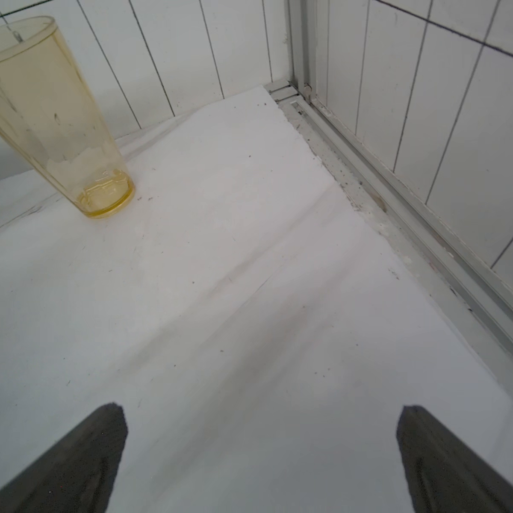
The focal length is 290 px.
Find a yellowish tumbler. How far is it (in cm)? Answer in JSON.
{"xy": [39, 114], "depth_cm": 21.2}
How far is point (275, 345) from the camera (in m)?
0.190
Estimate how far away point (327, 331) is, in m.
0.190
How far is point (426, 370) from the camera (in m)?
0.168
